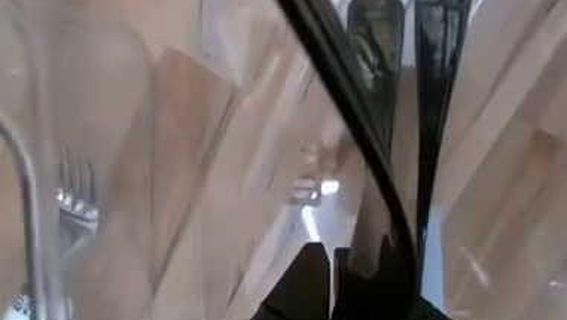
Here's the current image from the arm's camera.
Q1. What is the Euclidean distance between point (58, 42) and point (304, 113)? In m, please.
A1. roughly 0.110 m

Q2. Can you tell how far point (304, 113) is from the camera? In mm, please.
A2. roughly 191 mm

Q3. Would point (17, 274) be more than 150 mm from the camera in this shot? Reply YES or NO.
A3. YES

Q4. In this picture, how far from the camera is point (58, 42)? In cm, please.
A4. roughly 20.8 cm

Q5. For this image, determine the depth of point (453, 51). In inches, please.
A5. roughly 7.0 in

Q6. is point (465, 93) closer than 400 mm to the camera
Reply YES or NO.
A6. YES

